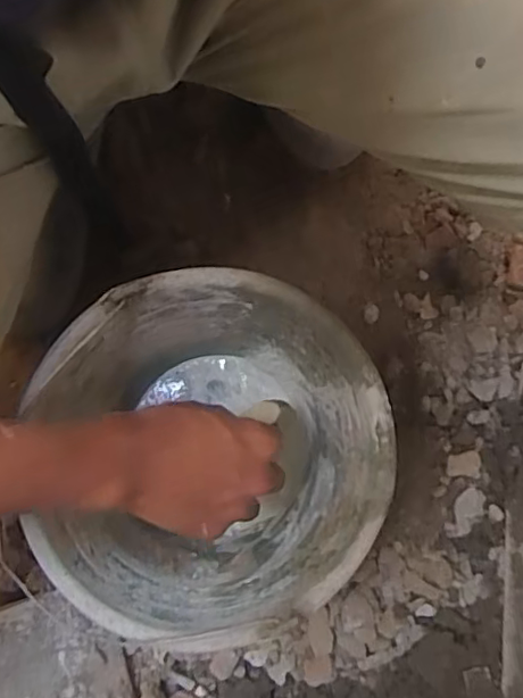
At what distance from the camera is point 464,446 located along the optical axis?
60.9 centimetres

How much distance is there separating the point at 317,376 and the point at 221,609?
18.6 cm

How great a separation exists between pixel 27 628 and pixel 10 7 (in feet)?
1.58

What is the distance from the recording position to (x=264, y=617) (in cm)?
45.6

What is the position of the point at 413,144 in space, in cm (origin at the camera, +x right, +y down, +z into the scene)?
(9.1, -12.3, 40.1)

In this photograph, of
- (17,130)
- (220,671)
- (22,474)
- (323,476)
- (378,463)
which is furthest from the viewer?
(220,671)

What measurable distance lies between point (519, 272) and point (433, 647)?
33.6cm

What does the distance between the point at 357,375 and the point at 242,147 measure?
0.31m

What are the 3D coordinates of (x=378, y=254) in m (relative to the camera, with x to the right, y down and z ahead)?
(0.113, -0.092, 0.650)

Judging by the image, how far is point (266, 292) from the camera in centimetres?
47.6

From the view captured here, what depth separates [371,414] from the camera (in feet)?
1.55

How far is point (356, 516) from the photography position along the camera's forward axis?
47.4 centimetres

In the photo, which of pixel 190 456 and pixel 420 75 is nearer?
pixel 420 75

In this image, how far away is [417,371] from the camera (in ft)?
2.06

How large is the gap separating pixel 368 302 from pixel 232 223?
15.7 centimetres

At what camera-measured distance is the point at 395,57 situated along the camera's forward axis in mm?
378

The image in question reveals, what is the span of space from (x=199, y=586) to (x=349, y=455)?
0.15 meters

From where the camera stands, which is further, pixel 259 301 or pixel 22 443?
pixel 259 301

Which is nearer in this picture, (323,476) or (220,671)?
(323,476)

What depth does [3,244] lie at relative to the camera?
0.41 metres

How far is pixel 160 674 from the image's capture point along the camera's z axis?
628 mm

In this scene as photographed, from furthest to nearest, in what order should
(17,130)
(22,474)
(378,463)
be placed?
(378,463), (17,130), (22,474)

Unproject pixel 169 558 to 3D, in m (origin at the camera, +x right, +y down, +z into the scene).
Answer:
(-0.074, 0.168, 0.546)
